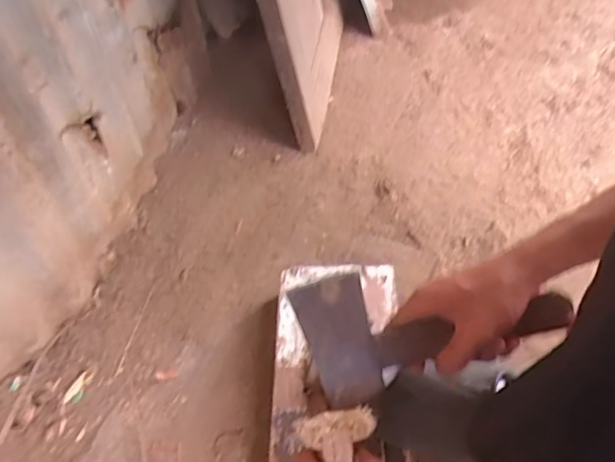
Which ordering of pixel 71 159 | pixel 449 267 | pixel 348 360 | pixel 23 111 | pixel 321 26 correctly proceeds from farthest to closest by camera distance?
1. pixel 321 26
2. pixel 449 267
3. pixel 71 159
4. pixel 23 111
5. pixel 348 360

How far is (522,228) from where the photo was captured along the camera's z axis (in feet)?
2.524

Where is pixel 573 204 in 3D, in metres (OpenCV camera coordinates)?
(0.398, -0.040, 0.795)

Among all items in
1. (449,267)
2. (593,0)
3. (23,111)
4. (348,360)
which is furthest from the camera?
(593,0)

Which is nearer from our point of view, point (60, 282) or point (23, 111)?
point (23, 111)

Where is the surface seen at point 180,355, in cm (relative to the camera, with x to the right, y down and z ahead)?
(-15.3, 15.1, 64.4)

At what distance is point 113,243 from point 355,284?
0.411 meters

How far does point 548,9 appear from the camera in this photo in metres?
1.108

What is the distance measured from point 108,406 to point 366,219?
0.419 m

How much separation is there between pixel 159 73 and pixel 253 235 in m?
0.300

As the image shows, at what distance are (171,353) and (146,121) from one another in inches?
14.52

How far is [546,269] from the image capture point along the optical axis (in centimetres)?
43.9

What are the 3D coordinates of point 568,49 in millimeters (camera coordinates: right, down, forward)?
(499, -347, 1018)

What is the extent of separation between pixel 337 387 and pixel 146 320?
326 mm

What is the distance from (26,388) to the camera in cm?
63.8

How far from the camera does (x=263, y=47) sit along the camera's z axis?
99.5cm

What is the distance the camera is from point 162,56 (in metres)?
0.821

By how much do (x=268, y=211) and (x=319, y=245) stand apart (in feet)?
0.323

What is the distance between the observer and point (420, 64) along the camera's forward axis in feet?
3.310

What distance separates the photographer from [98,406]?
61.4 centimetres

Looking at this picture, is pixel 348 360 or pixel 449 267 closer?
pixel 348 360

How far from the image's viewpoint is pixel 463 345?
44.6cm

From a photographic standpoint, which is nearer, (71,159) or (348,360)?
(348,360)
